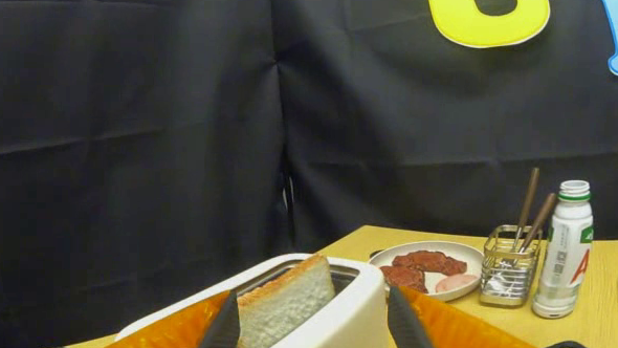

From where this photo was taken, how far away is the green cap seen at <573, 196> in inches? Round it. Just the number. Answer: 11
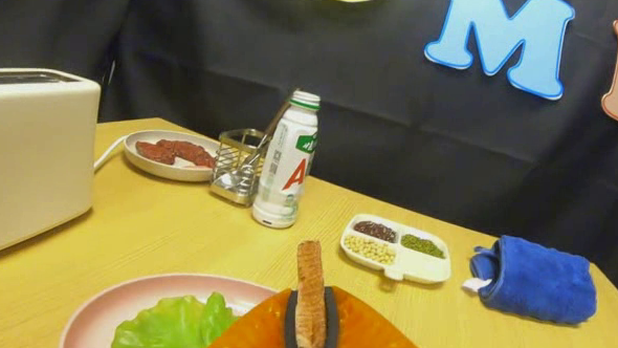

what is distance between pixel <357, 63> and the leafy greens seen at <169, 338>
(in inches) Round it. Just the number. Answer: 26
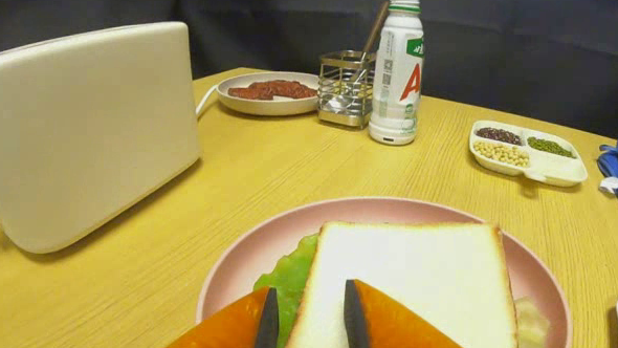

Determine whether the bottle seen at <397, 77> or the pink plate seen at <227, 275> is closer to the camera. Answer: pink plate
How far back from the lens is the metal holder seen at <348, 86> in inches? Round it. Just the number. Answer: 17
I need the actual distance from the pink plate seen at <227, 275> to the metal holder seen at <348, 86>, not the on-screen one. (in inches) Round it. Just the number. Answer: 13
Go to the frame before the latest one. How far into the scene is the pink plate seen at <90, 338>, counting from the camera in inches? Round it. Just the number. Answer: 7
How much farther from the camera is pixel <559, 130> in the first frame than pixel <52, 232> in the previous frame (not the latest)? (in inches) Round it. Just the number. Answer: 10
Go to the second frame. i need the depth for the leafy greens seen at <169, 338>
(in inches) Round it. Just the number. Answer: 8
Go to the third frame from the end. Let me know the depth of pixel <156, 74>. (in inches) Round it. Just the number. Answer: 25
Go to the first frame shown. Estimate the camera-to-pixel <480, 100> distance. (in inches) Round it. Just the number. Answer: 24
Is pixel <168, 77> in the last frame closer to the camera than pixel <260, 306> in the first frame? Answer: no
